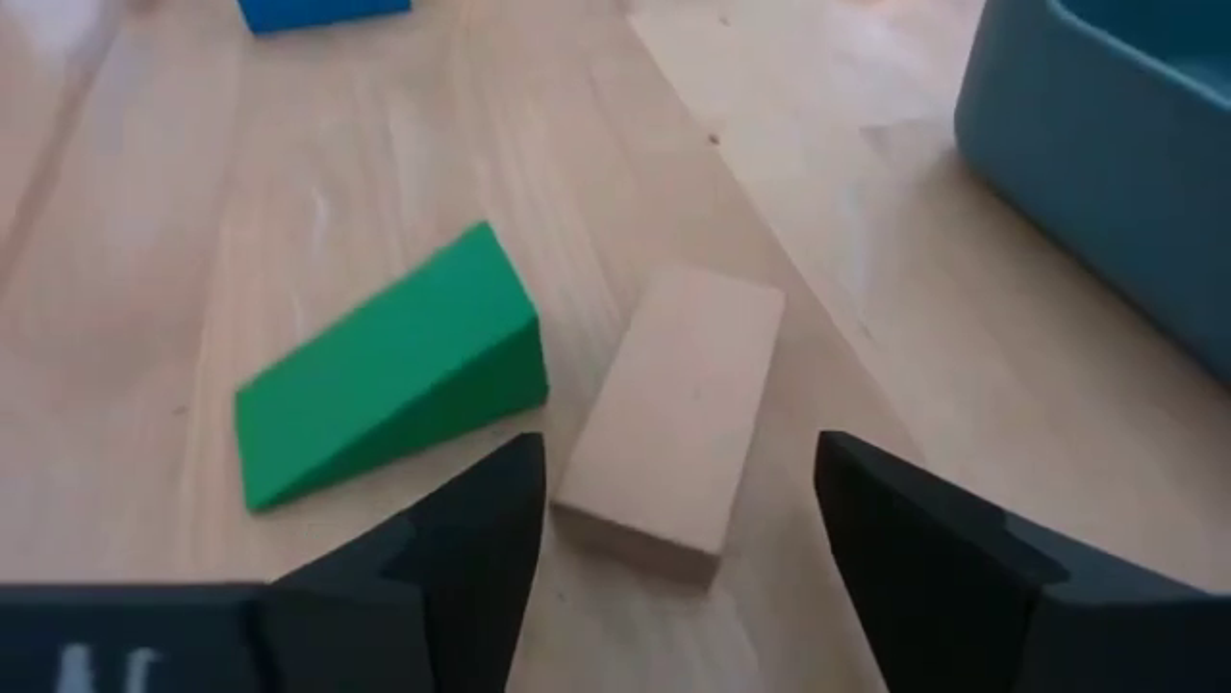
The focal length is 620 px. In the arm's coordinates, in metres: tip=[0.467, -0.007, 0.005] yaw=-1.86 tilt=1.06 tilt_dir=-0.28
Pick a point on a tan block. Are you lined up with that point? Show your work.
Tan block: pixel (672, 418)
Going straight down, the gripper lands at: (677, 454)
Gap right in the picture ≈ -0.001 m
Gap up in the picture ≈ 0.006 m
Picture right, in the arm's axes = (cos(yaw), sin(yaw)) = (cos(-1.86), sin(-1.86)) = (-0.285, -0.958)
Picture up, in the arm's axes = (-sin(yaw), cos(yaw)) = (0.958, -0.285)
Move = gap right * picture right + gap up * picture up = -0.001 * (-0.285, -0.958) + 0.006 * (0.958, -0.285) = (0.006, -0.001) m
New position = tip + move = (0.467, -0.007) + (0.006, -0.001) = (0.473, -0.008) m
Distance to move = sqrt(0.006^2 + (-0.001)^2) = 0.006 m
Lined up (within 0.02 m)? 0.006 < 0.02, so yes
